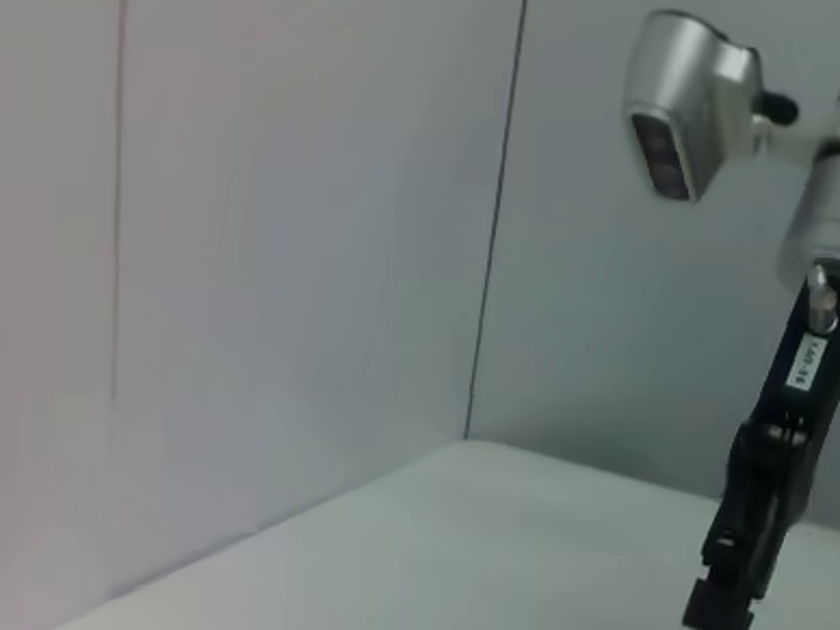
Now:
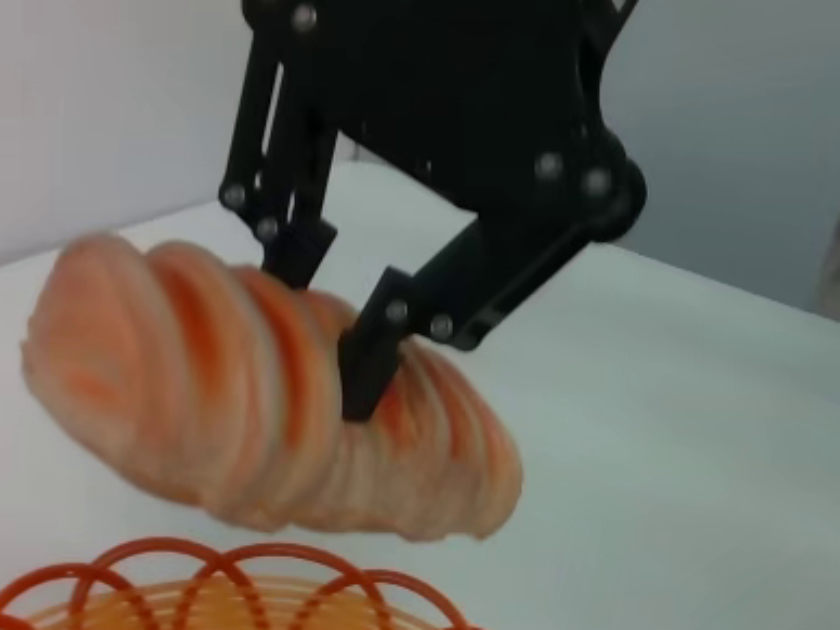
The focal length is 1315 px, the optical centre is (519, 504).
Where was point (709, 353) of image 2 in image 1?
[796, 593]
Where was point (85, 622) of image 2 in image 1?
out of view
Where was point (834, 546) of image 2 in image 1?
out of view
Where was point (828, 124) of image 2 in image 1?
out of view
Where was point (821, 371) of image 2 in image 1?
out of view
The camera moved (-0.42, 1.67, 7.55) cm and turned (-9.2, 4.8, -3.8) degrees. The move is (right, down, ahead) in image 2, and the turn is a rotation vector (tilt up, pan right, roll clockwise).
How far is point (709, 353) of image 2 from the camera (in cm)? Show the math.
Same point in image 1: (796, 593)
Lens distortion: small
Corrected for the turn = (796, 593) rotated by (9.2, -4.8, 3.8) degrees = (683, 396)
Parallax in y = 396 - 353 = 43 px
Pixels from centre = 396 - 504 = -108 px
Depth = (focal length * move down - pixels from centre * move ahead) / parallax = (1315 * 1.67 - (-108) * 7.55) / 43 = (2196.05 - (-815.4)) / 43 = 3011.45 / 43 = 70.0 cm
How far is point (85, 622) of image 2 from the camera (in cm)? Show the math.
Same point in image 1: out of view, so can't triangulate
Estimated depth: about 32.4 cm
